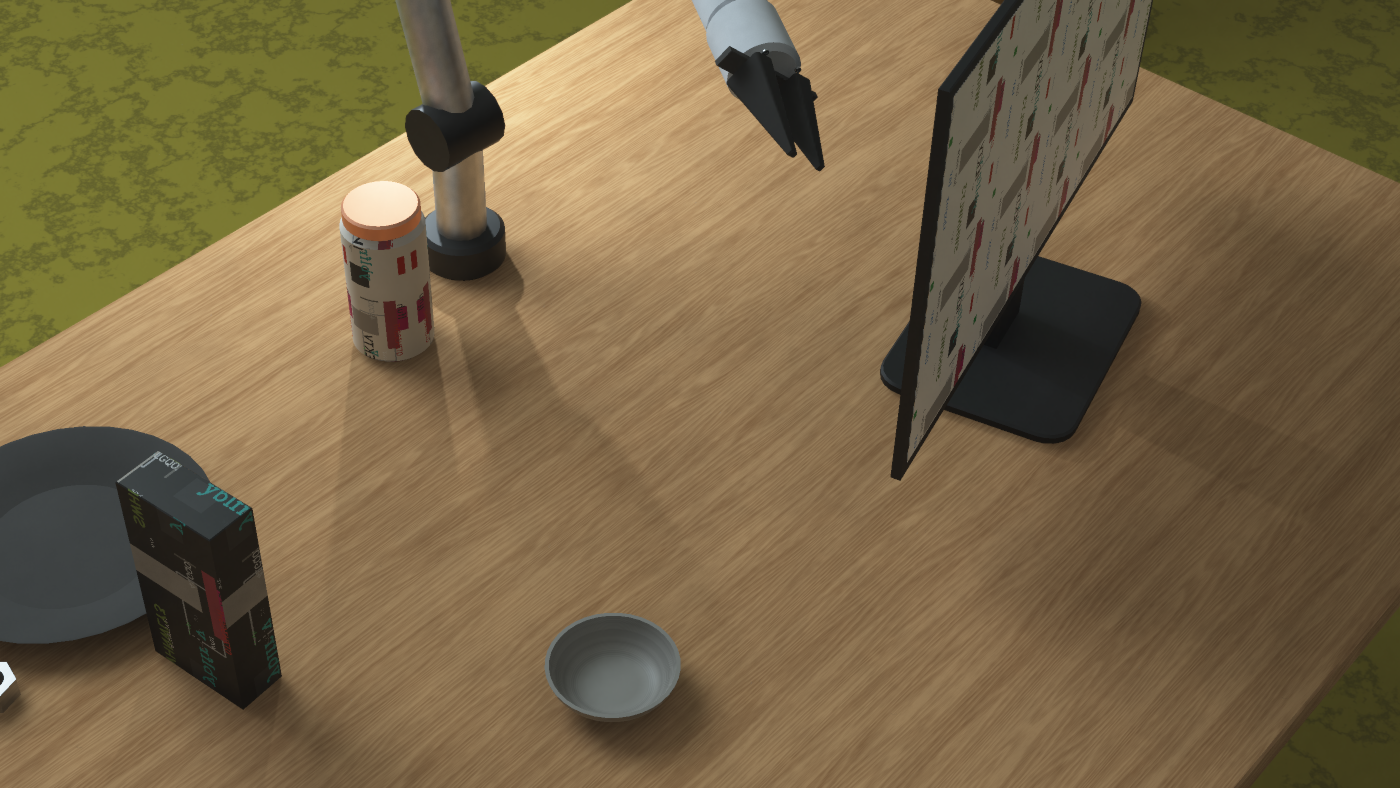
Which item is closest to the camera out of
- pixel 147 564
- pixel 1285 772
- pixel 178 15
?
pixel 147 564

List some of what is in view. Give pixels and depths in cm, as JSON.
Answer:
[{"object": "bowl", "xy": [612, 666], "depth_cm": 147.4}, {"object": "plate", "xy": [70, 532], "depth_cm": 155.7}]

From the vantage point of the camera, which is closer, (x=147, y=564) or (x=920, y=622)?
(x=147, y=564)

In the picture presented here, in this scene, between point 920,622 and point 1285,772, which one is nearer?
point 920,622

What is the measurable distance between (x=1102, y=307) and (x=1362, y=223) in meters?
0.296

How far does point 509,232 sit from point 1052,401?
0.510 metres

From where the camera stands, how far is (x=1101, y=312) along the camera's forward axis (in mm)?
1768

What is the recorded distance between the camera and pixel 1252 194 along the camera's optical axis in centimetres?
191.5

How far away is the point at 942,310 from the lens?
145.6cm

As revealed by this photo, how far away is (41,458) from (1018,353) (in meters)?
0.794

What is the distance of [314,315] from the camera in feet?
5.758

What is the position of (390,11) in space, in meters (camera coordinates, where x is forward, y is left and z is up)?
(3.396, 0.511, 0.632)

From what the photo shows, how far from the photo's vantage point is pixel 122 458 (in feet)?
5.263

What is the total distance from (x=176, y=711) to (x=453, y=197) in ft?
1.707

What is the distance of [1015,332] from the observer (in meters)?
1.746

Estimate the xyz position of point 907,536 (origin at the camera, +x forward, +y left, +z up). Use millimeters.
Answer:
(1581, -159, -110)

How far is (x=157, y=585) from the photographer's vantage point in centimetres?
141.2

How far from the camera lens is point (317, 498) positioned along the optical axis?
1595 millimetres
